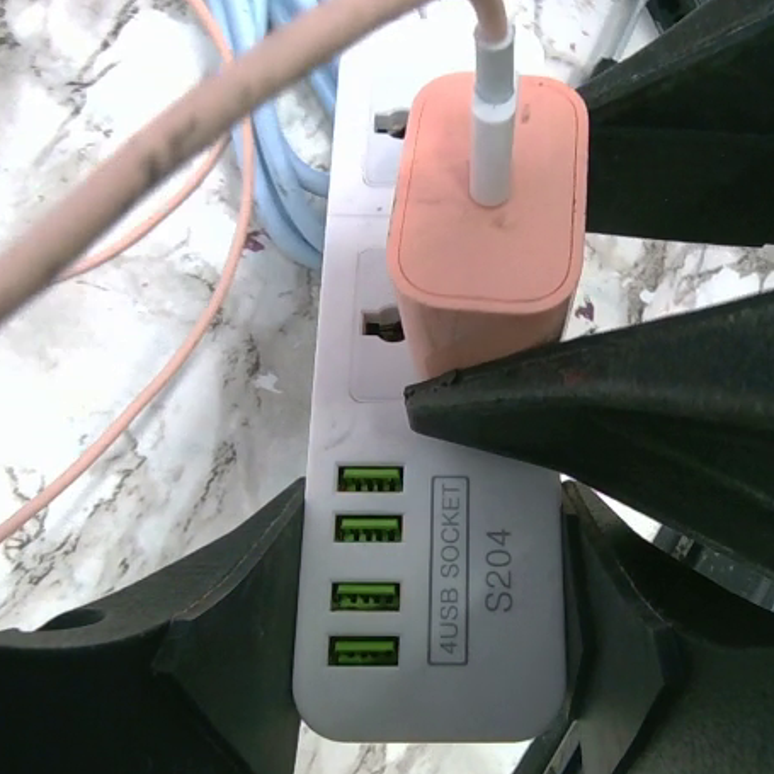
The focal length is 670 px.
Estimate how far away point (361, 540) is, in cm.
12.4
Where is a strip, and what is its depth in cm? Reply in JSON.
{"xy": [434, 557], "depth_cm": 12.3}
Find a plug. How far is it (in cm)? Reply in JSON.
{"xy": [485, 216], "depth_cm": 9.4}
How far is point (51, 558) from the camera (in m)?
0.20
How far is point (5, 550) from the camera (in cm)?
19.1
